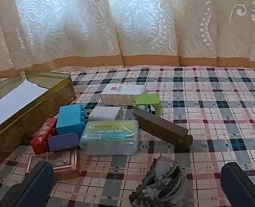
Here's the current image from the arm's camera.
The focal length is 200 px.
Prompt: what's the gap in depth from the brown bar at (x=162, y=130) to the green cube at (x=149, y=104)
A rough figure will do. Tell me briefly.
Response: by 0.04m

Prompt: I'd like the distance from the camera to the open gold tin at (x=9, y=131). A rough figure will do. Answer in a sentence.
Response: The open gold tin at (x=9, y=131) sits about 0.28m away.

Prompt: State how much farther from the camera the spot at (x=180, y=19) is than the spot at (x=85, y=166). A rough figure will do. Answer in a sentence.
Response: The spot at (x=180, y=19) is 0.20m farther back.

